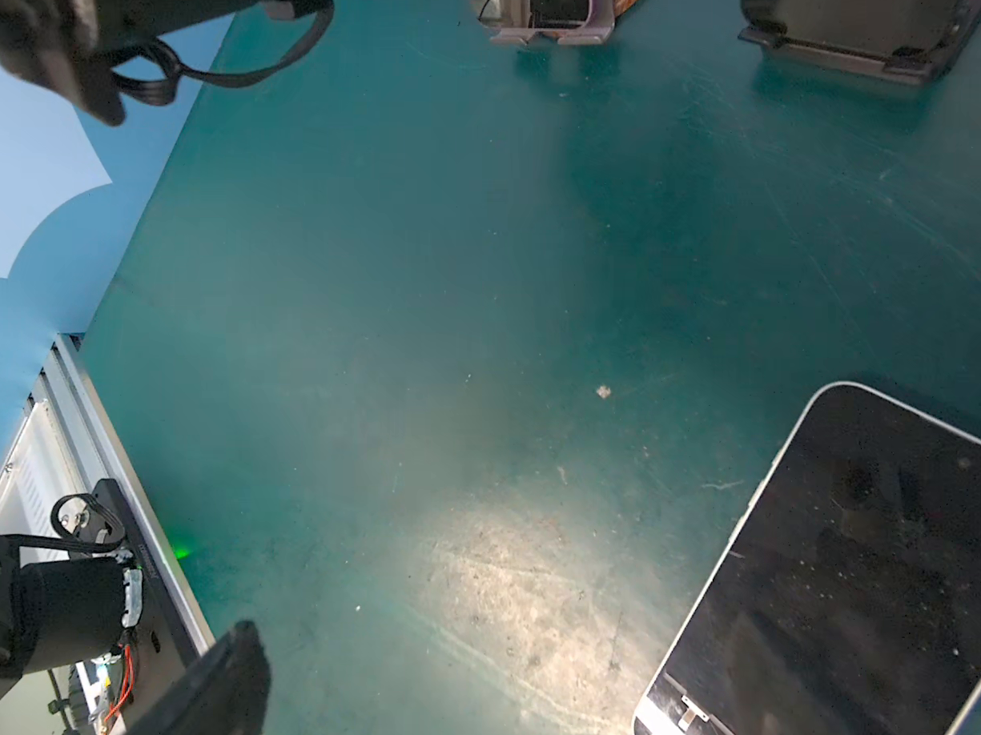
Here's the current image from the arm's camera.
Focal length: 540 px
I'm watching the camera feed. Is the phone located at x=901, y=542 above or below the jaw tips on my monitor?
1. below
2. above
2
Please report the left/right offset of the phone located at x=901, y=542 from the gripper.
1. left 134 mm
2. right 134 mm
2
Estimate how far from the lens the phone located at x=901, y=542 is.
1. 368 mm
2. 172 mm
2
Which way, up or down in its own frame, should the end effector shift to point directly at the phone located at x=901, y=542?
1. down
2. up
1
